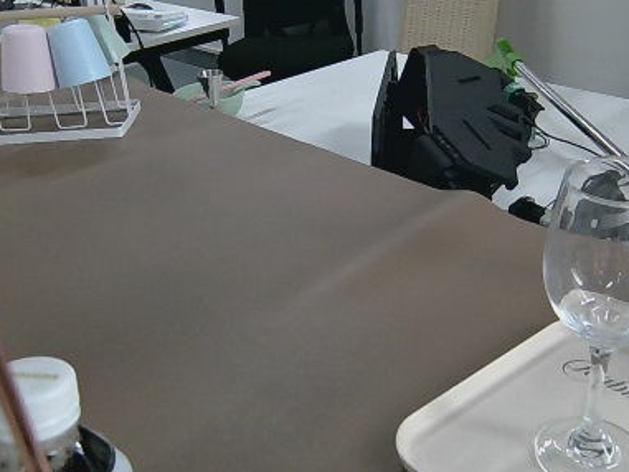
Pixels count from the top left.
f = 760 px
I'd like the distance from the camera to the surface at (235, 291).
70.7 cm.
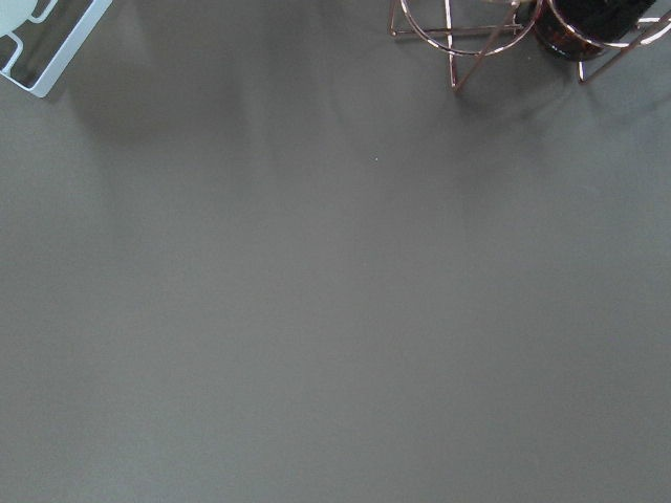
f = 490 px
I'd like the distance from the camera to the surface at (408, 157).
34.4 cm.
